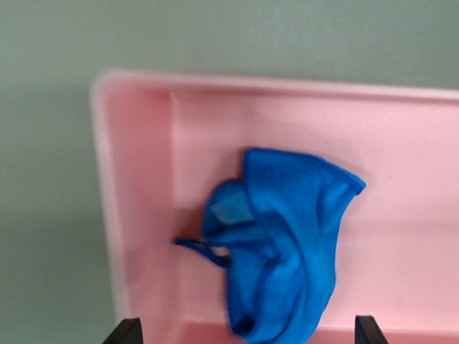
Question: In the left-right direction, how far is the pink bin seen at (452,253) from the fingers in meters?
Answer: right 0.171

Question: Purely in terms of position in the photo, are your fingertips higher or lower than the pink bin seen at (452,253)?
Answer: Lower.

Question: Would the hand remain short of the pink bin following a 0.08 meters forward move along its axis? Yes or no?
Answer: Yes.

